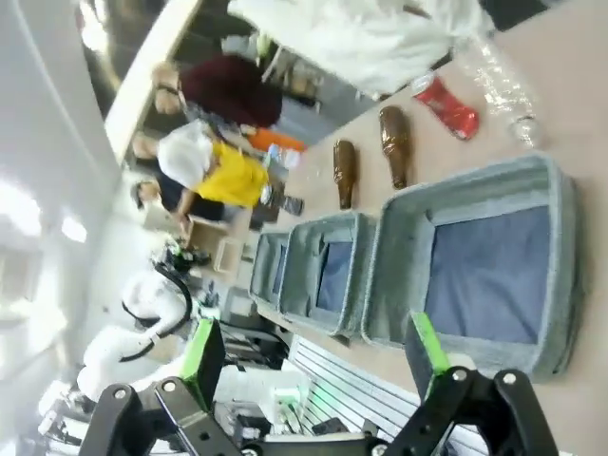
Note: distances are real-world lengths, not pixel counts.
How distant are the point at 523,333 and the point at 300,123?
2.036 m

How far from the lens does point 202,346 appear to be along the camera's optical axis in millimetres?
116

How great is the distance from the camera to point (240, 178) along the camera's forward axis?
8.315 ft

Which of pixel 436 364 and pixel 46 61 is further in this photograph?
pixel 46 61

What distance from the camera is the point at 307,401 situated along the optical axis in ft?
3.250

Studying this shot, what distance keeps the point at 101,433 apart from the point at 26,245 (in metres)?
3.354

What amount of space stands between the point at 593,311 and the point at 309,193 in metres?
0.890

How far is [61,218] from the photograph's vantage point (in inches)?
124.57

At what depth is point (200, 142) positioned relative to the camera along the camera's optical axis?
2438 mm

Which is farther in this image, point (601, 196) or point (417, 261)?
point (417, 261)

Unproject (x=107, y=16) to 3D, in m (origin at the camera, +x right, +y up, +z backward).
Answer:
(-2.029, 2.253, -2.624)

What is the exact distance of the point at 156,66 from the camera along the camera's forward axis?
1902 millimetres

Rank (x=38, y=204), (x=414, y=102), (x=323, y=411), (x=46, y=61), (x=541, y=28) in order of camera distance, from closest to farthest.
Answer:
(x=541, y=28), (x=414, y=102), (x=323, y=411), (x=46, y=61), (x=38, y=204)

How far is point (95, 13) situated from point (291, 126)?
2360 mm

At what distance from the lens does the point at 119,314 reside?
16.444ft

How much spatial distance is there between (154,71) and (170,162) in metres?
0.701

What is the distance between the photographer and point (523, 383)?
0.081 meters

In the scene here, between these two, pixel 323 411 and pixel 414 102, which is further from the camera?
pixel 323 411

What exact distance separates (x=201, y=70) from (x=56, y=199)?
225.6 cm

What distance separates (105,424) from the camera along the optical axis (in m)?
0.071

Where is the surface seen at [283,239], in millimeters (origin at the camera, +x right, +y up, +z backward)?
(-71, -14, -1140)

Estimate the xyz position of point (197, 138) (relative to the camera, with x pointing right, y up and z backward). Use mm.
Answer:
(-809, 730, -2436)

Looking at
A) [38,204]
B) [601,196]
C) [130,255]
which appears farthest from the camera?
[130,255]
